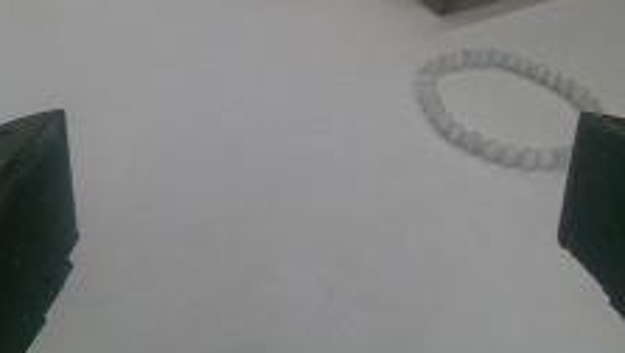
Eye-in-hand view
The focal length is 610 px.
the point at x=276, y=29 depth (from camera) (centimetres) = 24.0
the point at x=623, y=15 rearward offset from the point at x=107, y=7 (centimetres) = 5.3
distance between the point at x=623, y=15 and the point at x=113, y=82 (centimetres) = 23.2
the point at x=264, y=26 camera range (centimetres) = 24.0
